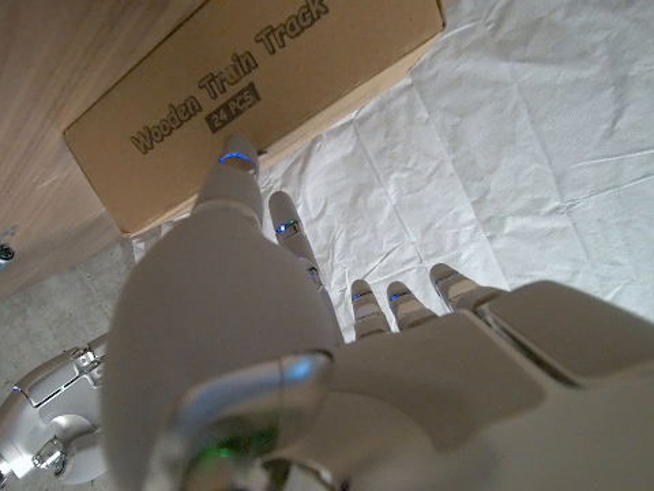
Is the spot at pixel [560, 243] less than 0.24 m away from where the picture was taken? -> No.
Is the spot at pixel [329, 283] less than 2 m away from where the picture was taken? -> Yes.
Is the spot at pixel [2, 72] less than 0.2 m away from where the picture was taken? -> Yes.
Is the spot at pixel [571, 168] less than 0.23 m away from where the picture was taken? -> No.
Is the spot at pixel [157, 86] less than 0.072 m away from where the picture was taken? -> No.
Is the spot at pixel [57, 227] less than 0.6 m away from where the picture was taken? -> Yes.
